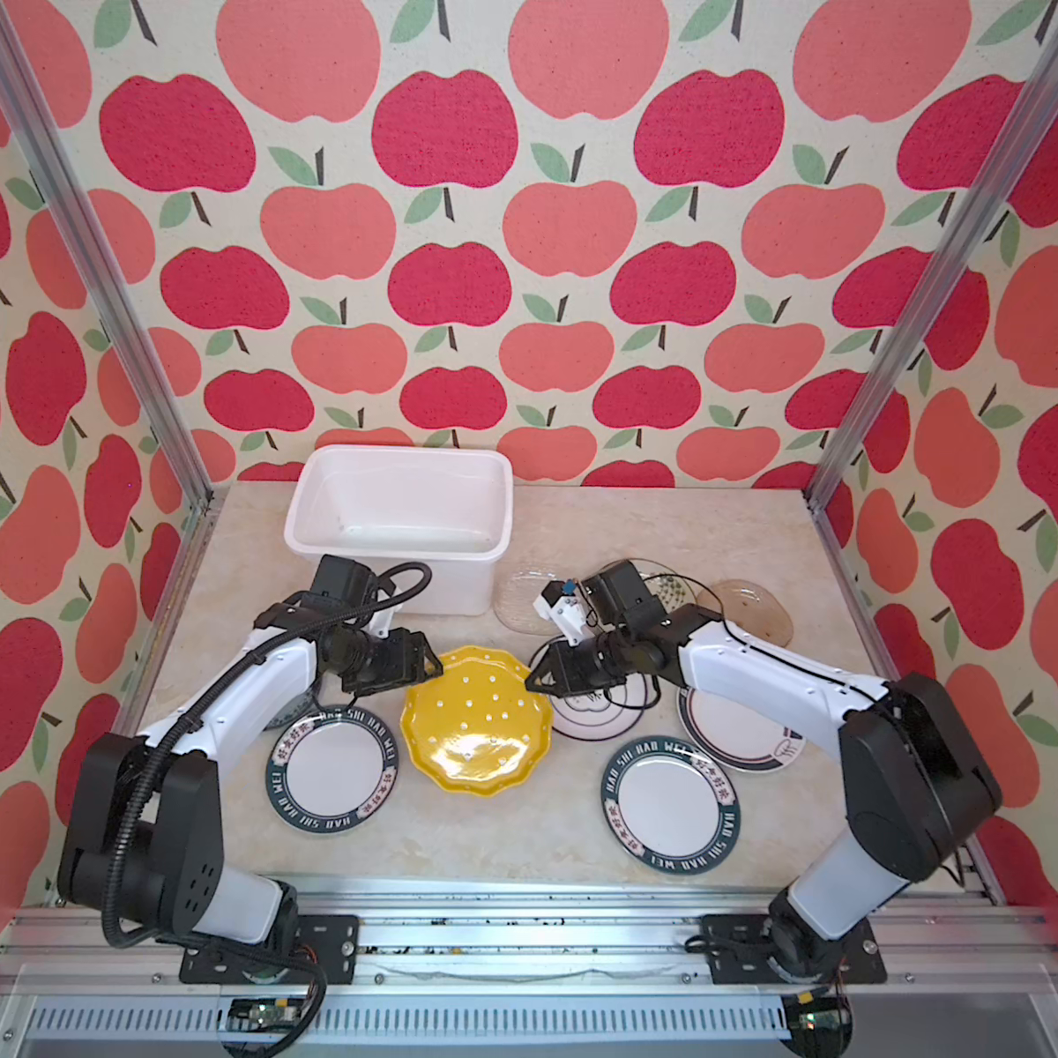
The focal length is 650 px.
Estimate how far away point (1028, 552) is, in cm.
79.1
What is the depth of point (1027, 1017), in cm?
72.4
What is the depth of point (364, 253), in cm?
93.4
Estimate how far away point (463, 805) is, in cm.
87.2
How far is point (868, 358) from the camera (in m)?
1.046
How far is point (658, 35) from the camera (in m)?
0.754
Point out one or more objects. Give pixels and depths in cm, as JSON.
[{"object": "white plate lettered dark rim", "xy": [669, 800], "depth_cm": 86.0}]
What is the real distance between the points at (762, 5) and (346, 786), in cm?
107.5
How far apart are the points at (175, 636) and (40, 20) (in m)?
0.795
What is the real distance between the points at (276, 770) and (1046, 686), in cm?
96.3
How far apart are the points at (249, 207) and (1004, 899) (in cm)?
135.1
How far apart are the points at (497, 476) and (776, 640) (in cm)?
51.1
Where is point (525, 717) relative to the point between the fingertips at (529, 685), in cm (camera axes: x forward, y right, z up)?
-2.4, -0.7, -3.7
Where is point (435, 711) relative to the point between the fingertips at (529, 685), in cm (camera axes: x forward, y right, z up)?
-2.7, -12.4, -2.9
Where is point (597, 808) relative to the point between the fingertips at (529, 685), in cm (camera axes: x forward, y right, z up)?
-1.4, 8.9, -15.9
